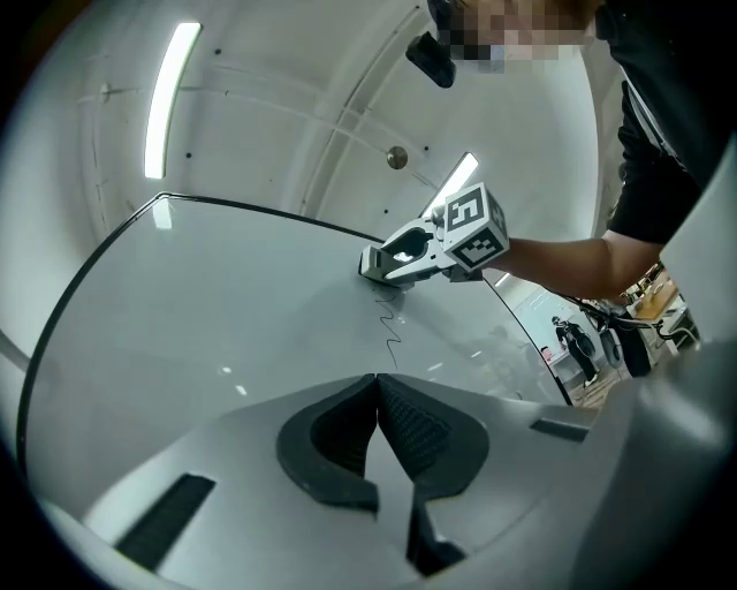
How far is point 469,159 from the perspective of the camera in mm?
1340

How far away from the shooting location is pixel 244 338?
0.15 metres

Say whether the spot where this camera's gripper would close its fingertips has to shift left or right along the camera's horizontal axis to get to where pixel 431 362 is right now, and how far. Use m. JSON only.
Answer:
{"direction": "right", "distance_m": 0.085}

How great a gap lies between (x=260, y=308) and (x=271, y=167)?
2067mm

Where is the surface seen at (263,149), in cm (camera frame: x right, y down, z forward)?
(-107.7, -144.8, 128.0)

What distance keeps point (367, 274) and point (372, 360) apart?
0.15m

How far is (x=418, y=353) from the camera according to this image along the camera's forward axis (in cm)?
25.0

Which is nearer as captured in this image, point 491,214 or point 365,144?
point 491,214

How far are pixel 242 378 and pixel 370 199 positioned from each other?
2468 millimetres

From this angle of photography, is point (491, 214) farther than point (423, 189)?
No

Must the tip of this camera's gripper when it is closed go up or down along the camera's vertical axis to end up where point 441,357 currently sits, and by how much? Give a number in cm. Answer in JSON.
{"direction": "down", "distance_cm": 5.3}

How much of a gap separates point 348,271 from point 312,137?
188.8 centimetres

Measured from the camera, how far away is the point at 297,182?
163.1 cm

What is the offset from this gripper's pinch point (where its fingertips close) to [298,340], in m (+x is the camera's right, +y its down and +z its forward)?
(-0.087, -0.001, 0.071)

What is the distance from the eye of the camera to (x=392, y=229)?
275.8 centimetres

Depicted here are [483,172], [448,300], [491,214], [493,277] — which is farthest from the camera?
[493,277]

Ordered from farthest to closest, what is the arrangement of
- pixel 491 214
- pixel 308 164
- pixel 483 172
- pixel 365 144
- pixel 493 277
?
1. pixel 493 277
2. pixel 483 172
3. pixel 308 164
4. pixel 365 144
5. pixel 491 214

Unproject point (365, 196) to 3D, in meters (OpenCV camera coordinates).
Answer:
(-0.064, -1.278, 2.121)

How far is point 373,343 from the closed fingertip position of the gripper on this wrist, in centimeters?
11.7

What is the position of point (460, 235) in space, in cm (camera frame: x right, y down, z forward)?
(10.8, -6.9, 19.0)

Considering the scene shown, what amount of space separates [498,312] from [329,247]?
0.64 m

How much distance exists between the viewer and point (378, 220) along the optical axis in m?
2.53

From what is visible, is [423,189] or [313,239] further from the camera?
[423,189]

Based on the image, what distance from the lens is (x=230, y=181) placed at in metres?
1.37

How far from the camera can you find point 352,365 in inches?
7.46

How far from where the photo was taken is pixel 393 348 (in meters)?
0.23

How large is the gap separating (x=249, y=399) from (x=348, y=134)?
70.31 inches
